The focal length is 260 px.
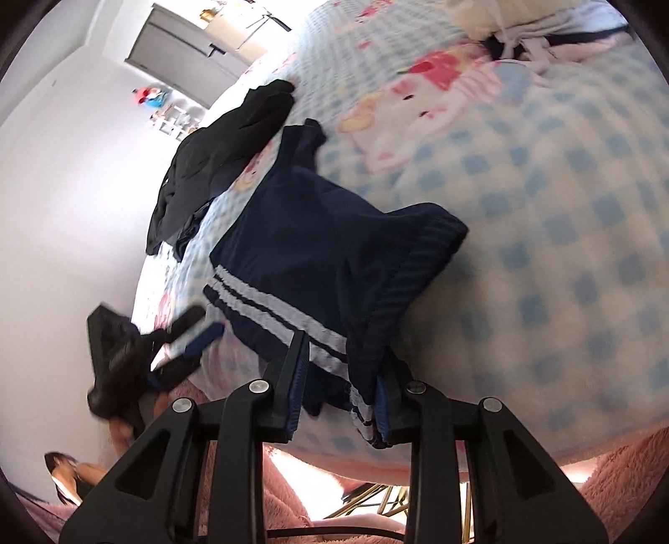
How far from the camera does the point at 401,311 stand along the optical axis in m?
0.098

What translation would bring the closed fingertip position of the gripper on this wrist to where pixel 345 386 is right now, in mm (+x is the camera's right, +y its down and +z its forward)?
(6, 26, 9)

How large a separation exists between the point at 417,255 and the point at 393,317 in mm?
26

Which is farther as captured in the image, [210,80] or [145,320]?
[210,80]

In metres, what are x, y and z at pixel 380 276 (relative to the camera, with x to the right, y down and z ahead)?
(0.020, 0.001, 0.105)

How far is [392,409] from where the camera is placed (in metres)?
0.073

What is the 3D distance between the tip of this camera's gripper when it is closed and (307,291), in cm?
5.3

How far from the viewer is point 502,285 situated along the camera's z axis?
0.096 m

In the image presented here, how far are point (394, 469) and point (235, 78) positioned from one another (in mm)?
2941

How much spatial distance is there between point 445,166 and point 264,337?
0.173 m

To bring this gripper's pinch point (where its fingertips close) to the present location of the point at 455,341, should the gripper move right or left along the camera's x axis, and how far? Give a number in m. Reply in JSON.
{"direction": "right", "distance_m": 0.055}

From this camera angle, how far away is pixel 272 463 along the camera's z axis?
272 mm

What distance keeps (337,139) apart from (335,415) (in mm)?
240

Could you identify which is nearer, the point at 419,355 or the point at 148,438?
the point at 148,438

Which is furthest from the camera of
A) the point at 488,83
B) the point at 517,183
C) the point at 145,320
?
the point at 145,320

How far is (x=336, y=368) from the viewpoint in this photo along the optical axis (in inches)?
5.62

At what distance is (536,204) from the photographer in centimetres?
8.8

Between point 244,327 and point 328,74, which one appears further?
point 328,74

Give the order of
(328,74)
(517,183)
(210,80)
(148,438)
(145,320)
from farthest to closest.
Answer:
(210,80)
(145,320)
(328,74)
(517,183)
(148,438)

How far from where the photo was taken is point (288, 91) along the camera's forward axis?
1.454ft

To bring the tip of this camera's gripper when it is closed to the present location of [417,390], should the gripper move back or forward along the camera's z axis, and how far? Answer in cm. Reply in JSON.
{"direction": "back", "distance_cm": 5.3}

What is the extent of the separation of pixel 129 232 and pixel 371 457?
2.287m

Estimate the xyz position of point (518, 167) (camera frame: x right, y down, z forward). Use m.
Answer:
(0.094, -0.055, 0.098)

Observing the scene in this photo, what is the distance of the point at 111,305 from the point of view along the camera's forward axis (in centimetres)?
149.0

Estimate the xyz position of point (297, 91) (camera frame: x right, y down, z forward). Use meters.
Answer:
(-0.073, -0.372, 0.424)

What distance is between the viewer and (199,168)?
48.6cm

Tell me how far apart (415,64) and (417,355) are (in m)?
0.286
